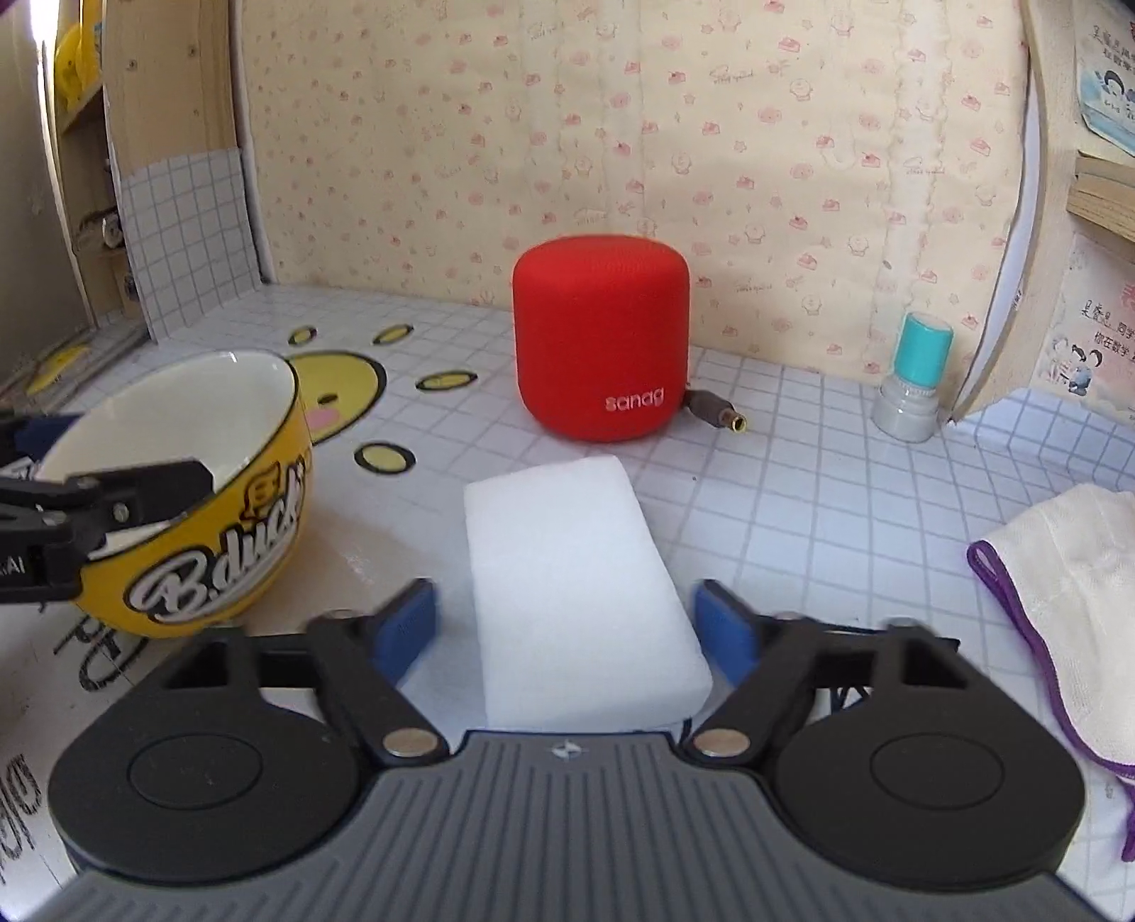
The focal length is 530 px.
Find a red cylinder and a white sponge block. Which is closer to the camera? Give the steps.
Red cylinder: at (601, 308), depth ≈ 19.5 cm
White sponge block: at (589, 642), depth ≈ 11.6 cm
Comparison: 11.6 < 19.5
Closer to the camera: white sponge block
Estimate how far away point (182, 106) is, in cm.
29.1
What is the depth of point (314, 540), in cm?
19.0
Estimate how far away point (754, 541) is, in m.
0.191
